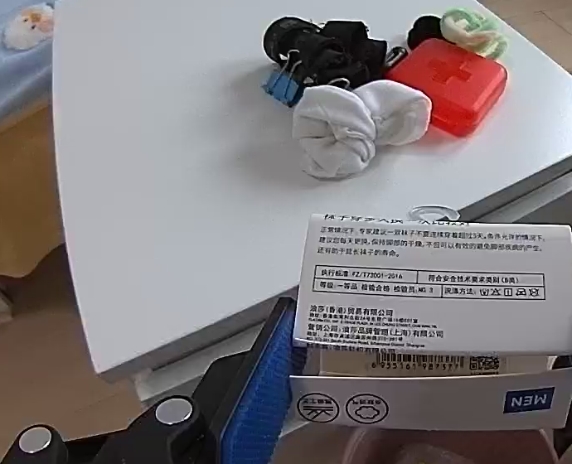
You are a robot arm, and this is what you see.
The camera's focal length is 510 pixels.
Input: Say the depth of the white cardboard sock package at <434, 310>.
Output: Looks like 11 cm.
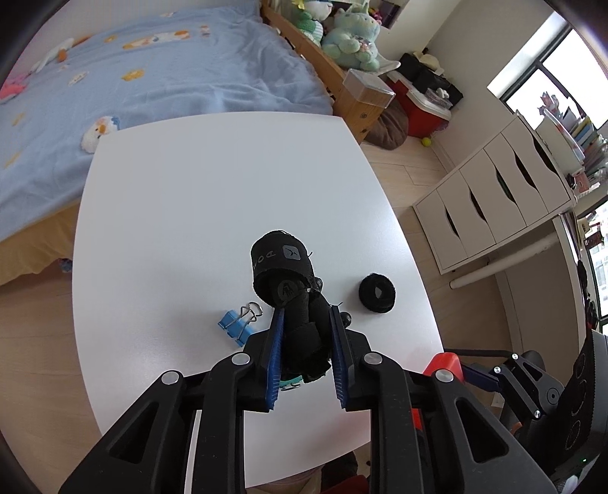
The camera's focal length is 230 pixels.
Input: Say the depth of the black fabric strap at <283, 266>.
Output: Looks like 12 cm.
